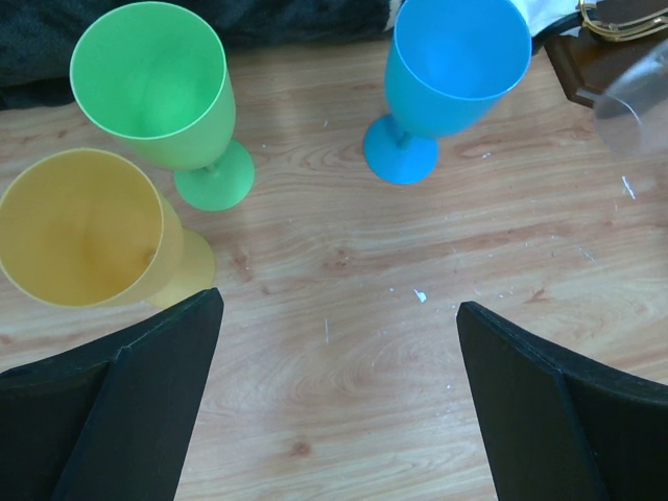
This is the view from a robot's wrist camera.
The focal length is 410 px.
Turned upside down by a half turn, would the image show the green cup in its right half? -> yes
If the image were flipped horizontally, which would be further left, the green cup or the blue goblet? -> the blue goblet
